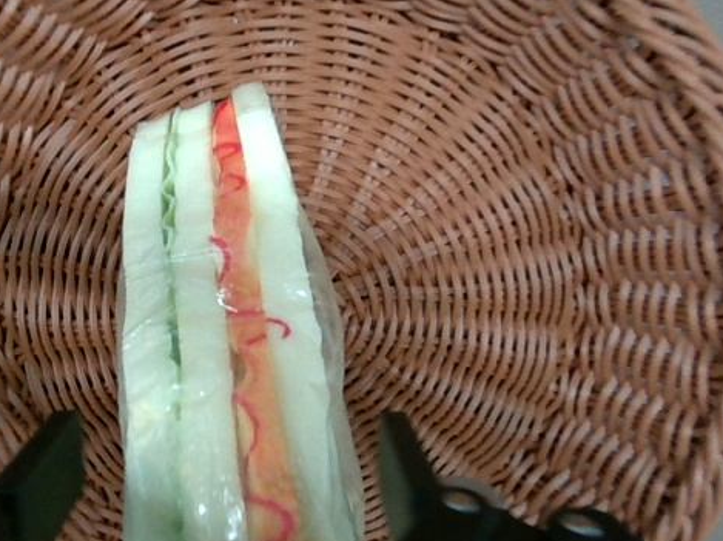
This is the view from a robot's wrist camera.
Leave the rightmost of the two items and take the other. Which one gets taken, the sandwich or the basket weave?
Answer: the sandwich
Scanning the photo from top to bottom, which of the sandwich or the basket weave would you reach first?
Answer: the basket weave
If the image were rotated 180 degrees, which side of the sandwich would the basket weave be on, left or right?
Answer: left
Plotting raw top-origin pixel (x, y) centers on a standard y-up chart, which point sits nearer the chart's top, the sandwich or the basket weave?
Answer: the sandwich
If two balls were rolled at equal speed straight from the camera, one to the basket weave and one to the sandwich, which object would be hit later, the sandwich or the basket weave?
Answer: the basket weave
